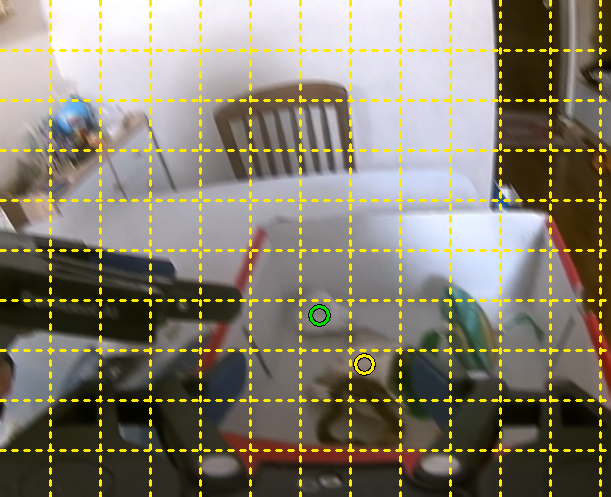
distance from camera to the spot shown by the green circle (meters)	0.373
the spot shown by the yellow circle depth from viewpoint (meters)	0.291
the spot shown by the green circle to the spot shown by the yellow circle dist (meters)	0.093
